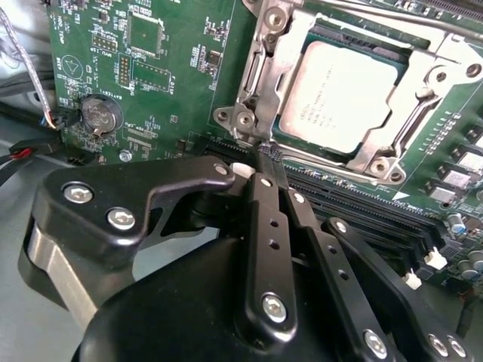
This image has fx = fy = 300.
Is the cpu too big across to fit between gripper fingers set to 7 cm? Answer yes or no.
=> no
Right or left: which way would the cpu need to move to be horizontally centred in the frame?
=> left
what's the camera-frame offset from the cpu seen at [339, 93] to the cover seen at [392, 144] (left/right, up/down, forward/back)?
=> right 2.9 cm, down 2.0 cm, forward 1.2 cm
